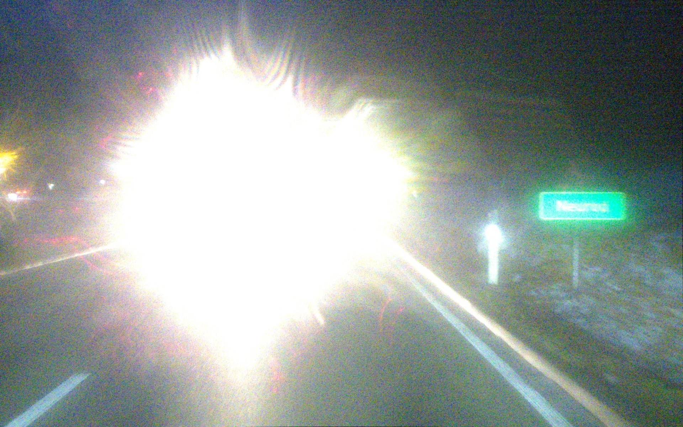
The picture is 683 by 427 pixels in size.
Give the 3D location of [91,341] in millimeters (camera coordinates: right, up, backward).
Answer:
(-2480, -1313, -12216)

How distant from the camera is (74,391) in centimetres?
915

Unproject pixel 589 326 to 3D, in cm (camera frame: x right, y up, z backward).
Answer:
(316, -147, -1541)

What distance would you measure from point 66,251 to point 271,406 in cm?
1997

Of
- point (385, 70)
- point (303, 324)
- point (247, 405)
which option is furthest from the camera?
point (385, 70)

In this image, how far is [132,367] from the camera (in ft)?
34.0

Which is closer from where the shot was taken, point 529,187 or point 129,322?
point 129,322

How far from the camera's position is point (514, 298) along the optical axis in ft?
49.8

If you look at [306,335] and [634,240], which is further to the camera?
[634,240]

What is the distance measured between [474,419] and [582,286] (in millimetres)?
7688

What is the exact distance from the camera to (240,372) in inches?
399

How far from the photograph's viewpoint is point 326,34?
6588cm

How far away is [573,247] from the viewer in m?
15.5

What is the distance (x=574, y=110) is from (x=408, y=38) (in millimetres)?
50987

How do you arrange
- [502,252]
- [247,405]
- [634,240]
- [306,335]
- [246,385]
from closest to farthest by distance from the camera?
1. [247,405]
2. [246,385]
3. [306,335]
4. [634,240]
5. [502,252]

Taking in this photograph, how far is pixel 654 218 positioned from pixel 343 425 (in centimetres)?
874

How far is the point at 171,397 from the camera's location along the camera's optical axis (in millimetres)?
8804

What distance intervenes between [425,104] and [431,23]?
4.33 metres

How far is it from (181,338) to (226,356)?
152cm

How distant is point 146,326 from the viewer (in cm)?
1326

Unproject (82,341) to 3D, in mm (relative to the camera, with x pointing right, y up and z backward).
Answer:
(-2562, -1310, -12166)

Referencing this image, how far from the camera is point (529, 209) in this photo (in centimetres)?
1564

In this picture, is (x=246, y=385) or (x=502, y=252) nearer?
(x=246, y=385)
